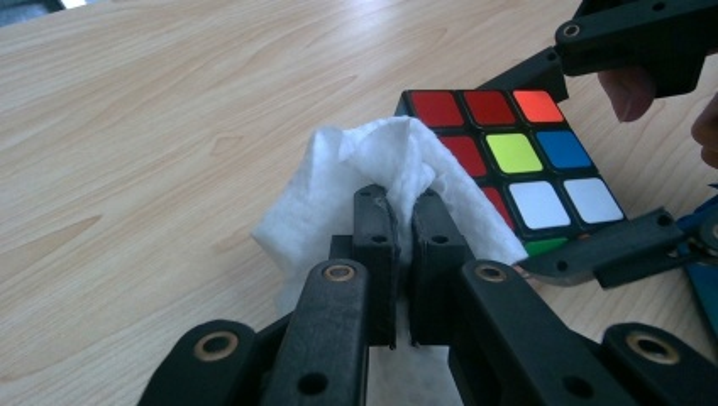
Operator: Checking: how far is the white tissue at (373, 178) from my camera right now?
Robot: Maybe 90mm.
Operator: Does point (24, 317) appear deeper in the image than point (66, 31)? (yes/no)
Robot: No
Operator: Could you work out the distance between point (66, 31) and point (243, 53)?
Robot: Roughly 130mm.
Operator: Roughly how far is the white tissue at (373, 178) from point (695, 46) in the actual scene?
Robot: Roughly 116mm.
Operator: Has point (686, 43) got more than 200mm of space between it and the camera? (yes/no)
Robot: No
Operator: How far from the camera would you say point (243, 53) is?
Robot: The depth is 264mm.
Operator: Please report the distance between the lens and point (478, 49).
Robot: Maybe 285mm.
